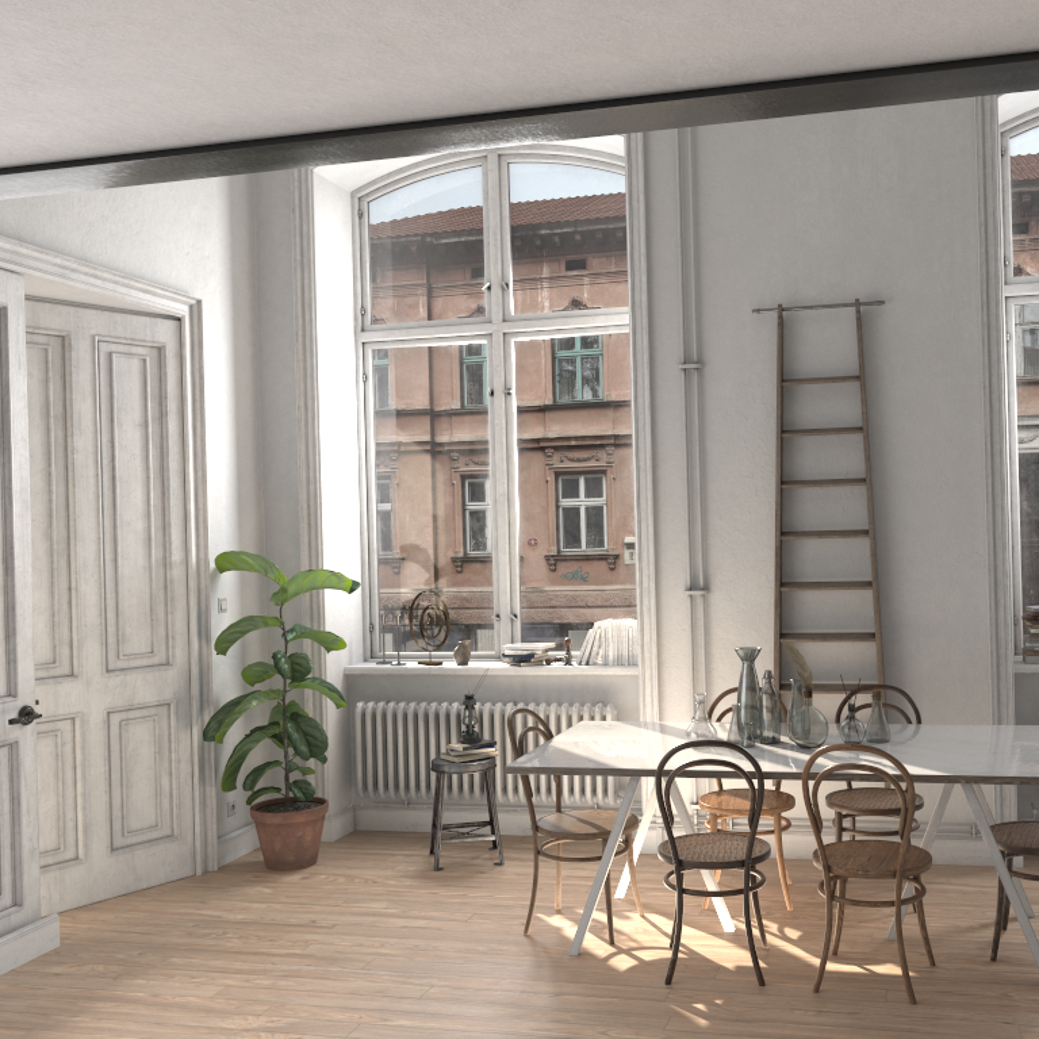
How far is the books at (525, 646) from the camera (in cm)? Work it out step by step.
Endpoints: (502, 648), (555, 646)
Actual size ≈ 29.7 cm
Size in pixels = √((555 − 502)² + (648 − 646)²) = 53 px
Focal length ≈ 1200 px
Distance = focal length × actual size / size in pixels = 1200 × 29.7 / 53 = 672.5 cm
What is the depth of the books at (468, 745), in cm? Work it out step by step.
Endpoints: (446, 747), (496, 744)
Actual size ≈ 25.8 cm
Size in pixels = √((496 − 446)² + (747 − 744)²) = 50 px
Distance = focal length × actual size / size in pixels = 1200 × 25.8 / 50 = 619.2 cm
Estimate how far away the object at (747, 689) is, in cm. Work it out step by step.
Endpoints: (752, 645), (745, 745)
Actual size ≈ 42.7 cm
Size in pixels = √((752 − 745)² + (745 − 645)²) = 100 px
Distance = focal length × actual size / size in pixels = 1200 × 42.7 / 100 = 512.4 cm
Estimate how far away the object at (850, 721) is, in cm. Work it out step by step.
Endpoints: (849, 692), (859, 742)
Actual size ≈ 20.9 cm
Size in pixels = √((859 − 849)² + (742 − 692)²) = 51 px
Distance = focal length × actual size / size in pixels = 1200 × 20.9 / 51 = 491.8 cm
